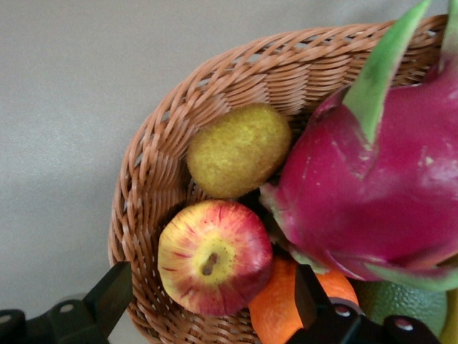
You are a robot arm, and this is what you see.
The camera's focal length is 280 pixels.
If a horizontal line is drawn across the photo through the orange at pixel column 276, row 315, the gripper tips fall above it.
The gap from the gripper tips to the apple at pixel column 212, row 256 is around 0.7in.
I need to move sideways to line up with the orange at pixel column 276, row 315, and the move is 1.5in to the right.
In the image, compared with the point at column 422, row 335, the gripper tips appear higher.
